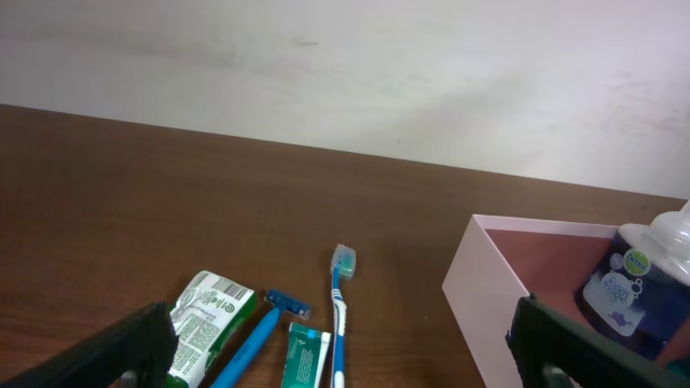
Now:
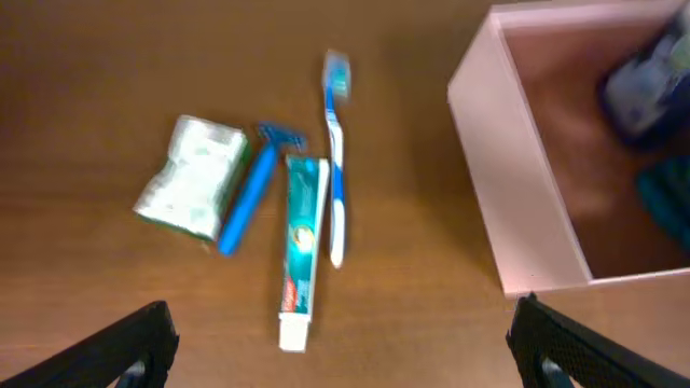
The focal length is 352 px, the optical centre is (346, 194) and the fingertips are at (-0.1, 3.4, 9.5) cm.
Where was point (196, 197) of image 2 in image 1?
[192, 341]
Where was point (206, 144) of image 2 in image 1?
[217, 295]
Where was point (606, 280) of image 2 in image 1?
out of view
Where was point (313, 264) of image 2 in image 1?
out of view
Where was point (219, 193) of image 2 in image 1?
[215, 340]
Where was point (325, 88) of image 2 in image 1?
[333, 271]
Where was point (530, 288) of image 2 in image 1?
out of view
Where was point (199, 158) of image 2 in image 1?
[207, 305]
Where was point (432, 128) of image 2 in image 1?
[432, 319]
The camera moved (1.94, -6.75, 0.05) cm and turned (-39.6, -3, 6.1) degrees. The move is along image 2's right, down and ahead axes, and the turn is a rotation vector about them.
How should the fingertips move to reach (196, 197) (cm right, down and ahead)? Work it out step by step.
Same point in image 1: (192, 341)
Lens distortion: small
With the camera's turn undone = (192, 341) rotated by (39.6, 3, -6.1) degrees = (223, 101)
Shift in y = 101 - 197 = -96 px
Pixels from centre = 101 - 194 = -93 px
Depth = (focal length * move down - pixels from centre * move ahead) / shift = (352 * (-6.75) - (-93) * 0.05) / (-96) = (-2376 - (-4.65)) / (-96) = -2371.35 / (-96) = 24.7 cm
Right of the camera = (x - centre x) * depth / focal length = (196 - 346) * 24.7 / 352 = -10.5 cm
Down from the camera = (y - centre y) * depth / focal length = (197 - 194) * 24.7 / 352 = 0.2 cm
Offset = (right, down, depth) - fingertips = (-10.5, 0.2, 24.7) - (-0.1, 3.4, 9.5) = (-10.4, -3.2, 15.2) cm
Between the fingers? no
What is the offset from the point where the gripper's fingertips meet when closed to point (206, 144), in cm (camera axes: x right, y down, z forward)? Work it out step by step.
Same point in image 1: (217, 295)
Lens distortion: small
With the camera's turn undone = (217, 295) rotated by (39.6, 3, -6.1) degrees = (232, 54)
Shift in y = 54 - 144 = -90 px
Pixels from centre = 54 - 194 = -140 px
Depth = (focal length * move down - pixels from centre * move ahead) / shift = (352 * (-6.75) - (-140) * 0.05) / (-90) = (-2376 - (-7)) / (-90) = -2369 / (-90) = 26.3 cm
Right of the camera = (x - centre x) * depth / focal length = (206 - 346) * 26.3 / 352 = -10.5 cm
Down from the camera = (y - centre y) * depth / focal length = (144 - 194) * 26.3 / 352 = -3.7 cm
Offset = (right, down, depth) - fingertips = (-10.5, -3.7, 26.3) - (-0.1, 3.4, 9.5) = (-10.4, -7.1, 16.8) cm
Between the fingers? no
